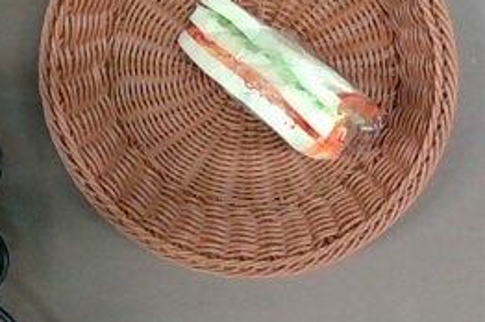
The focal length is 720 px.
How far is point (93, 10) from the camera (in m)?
0.513
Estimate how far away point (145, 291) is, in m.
0.611
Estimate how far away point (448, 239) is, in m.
0.588
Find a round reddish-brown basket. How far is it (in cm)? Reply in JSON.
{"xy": [121, 156], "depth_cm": 55.0}
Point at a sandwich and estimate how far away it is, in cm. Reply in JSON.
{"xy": [278, 76], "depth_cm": 45.3}
